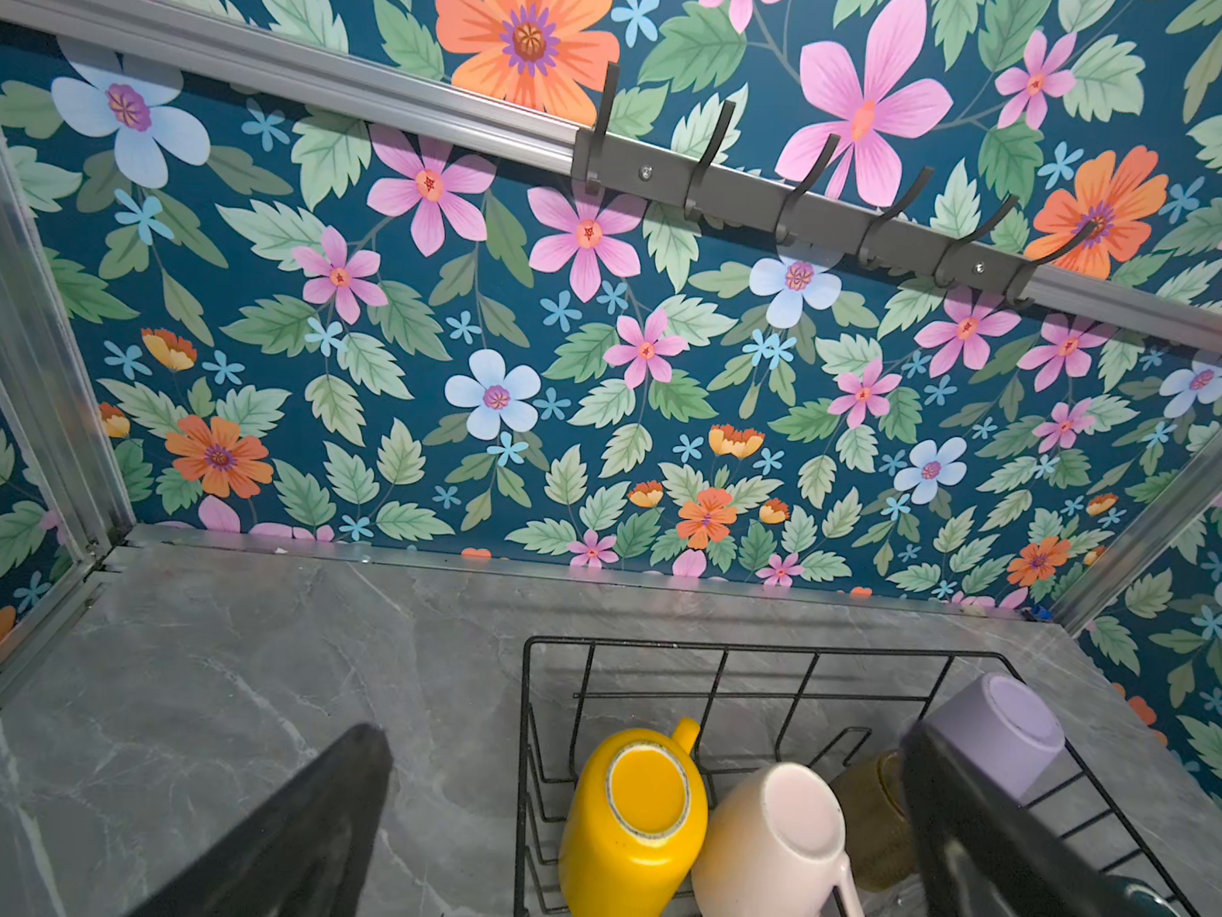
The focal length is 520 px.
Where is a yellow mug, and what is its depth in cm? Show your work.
Location: (636, 825)
Endpoints: (568, 817), (707, 817)
Apparent span = 707 - 568 = 139 px
Actual span ≈ 8.2 cm
Distance = focal length * actual span / apparent span = 520 * 8.2 / 139 = 30.7 cm
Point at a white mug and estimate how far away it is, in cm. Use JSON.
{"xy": [770, 866], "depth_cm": 30.5}
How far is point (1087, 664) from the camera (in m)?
0.698
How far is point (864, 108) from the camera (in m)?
0.400
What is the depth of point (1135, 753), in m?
0.594
